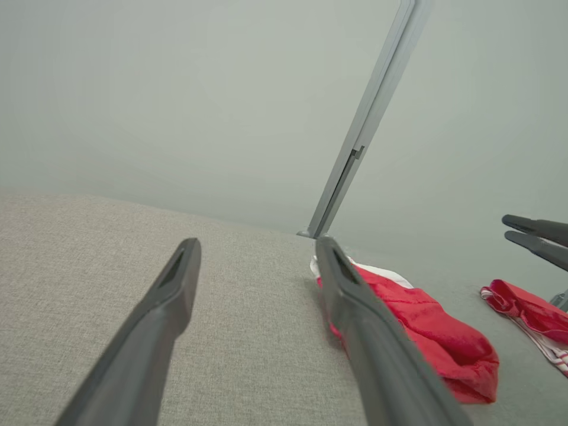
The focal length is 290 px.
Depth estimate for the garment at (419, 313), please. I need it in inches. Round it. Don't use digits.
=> Thirteen inches
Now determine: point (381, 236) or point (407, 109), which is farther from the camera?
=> Point (381, 236)
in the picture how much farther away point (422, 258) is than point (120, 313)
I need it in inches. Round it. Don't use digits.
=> Twenty-seven inches
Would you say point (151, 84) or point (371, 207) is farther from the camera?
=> Point (371, 207)
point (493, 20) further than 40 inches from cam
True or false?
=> False
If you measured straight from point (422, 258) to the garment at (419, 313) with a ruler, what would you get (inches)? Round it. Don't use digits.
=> Twenty-six inches
